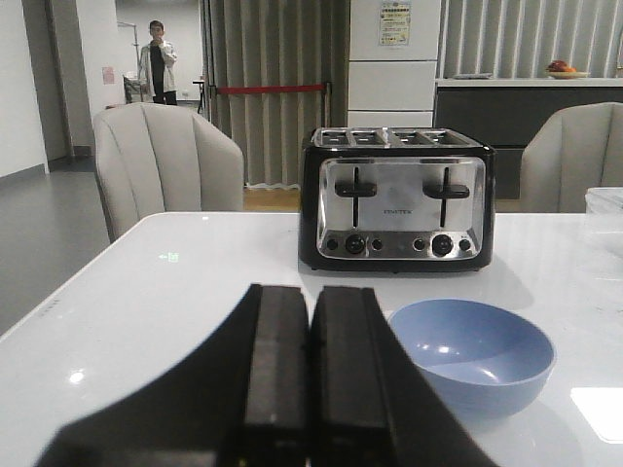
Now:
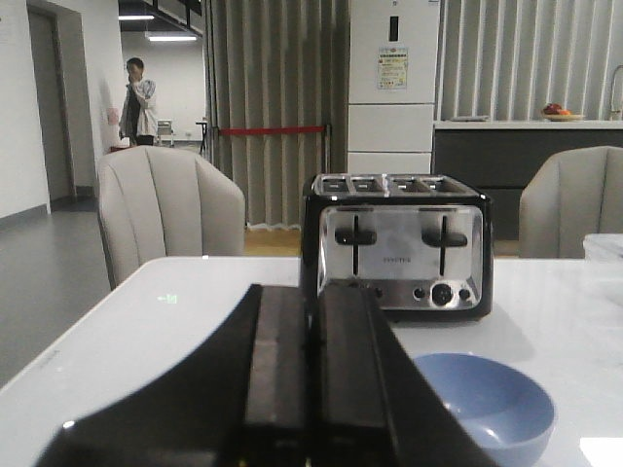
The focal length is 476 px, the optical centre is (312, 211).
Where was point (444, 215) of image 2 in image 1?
[446, 166]
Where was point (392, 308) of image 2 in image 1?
[392, 259]
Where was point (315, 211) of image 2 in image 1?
[315, 164]
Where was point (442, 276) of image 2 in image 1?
[442, 228]
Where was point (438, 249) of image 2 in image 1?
[439, 201]
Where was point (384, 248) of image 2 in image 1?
[384, 200]
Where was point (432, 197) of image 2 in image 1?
[434, 148]
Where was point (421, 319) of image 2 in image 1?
[420, 269]
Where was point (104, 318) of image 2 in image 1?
[104, 270]
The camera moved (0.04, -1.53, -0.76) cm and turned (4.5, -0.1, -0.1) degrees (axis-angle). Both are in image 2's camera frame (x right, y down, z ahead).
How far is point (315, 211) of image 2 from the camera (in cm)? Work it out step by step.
In image 1: (315, 164)
Lens distortion: small
Corrected for the turn = (315, 164) rotated by (-4.5, 0.1, 0.1) degrees = (316, 202)
Parallax in y = 202 - 211 = -9 px, too small to triangulate
Depth ≈ 62.5 cm
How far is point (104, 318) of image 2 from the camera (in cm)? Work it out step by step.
In image 1: (104, 270)
Lens distortion: small
Corrected for the turn = (104, 270) rotated by (-4.5, 0.1, 0.1) degrees = (102, 308)
Parallax in y = 308 - 318 = -10 px
Pixels from centre = 308 - 211 = 97 px
Depth = (focal length * move down - pixels from centre * move ahead) / parallax = (476 * (-1.53) - 97 * (-0.76)) / (-10) = (-728.28 - (-73.72)) / (-10) = -654.56 / (-10) = 65.5 cm
